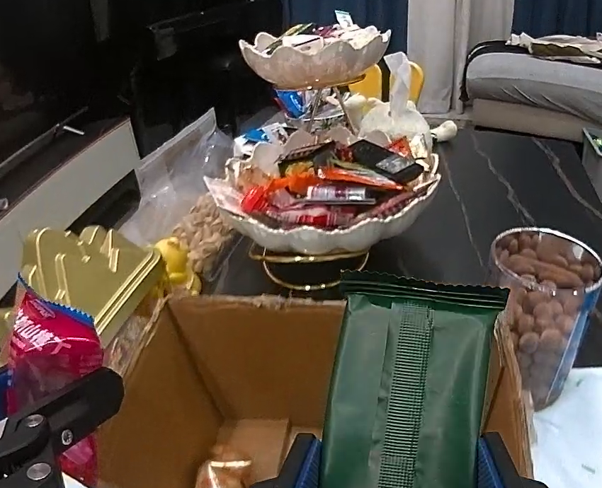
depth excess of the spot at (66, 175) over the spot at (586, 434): 105 centimetres
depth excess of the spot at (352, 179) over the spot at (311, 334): 18 centimetres
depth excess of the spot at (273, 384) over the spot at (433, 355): 21 centimetres
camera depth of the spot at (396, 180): 49 centimetres
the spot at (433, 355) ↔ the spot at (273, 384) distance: 24 centimetres
